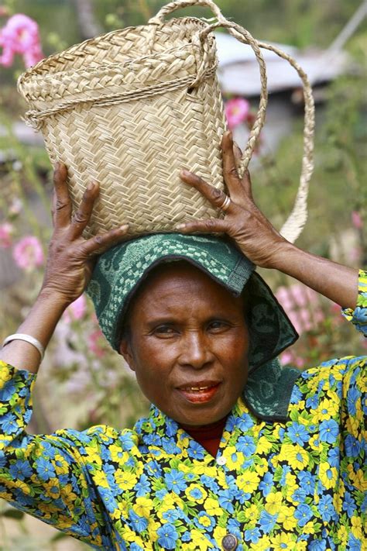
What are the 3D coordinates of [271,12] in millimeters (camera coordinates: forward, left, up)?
(17491, -973, 2905)

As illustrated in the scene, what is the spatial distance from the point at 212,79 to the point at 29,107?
1.71 ft

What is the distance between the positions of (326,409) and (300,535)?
0.38m

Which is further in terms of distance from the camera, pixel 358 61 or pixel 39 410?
pixel 358 61

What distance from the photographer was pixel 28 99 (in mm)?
4188

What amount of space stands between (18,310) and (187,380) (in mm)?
7417

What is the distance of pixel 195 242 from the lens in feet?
13.4

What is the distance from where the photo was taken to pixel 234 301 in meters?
4.19

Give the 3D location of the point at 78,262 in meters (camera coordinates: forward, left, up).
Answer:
(4.17, 0.28, 0.03)

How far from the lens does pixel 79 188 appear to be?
413 cm

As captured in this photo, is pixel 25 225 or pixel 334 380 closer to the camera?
pixel 334 380

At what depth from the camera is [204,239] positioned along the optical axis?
13.5 feet

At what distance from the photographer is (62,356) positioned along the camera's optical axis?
1045 cm

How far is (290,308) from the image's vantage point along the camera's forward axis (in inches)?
300

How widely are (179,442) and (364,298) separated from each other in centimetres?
71

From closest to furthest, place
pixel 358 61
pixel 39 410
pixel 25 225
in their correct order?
pixel 39 410, pixel 25 225, pixel 358 61

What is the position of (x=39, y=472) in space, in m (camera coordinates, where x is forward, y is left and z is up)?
(3.86, 0.35, -0.48)

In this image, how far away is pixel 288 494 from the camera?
407 cm

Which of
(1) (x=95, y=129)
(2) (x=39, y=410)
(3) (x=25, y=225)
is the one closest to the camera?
(1) (x=95, y=129)

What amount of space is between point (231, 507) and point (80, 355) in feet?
18.0

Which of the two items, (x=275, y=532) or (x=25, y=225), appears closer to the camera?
(x=275, y=532)

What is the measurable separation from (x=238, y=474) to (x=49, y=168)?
3736mm

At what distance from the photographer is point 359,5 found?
16537mm
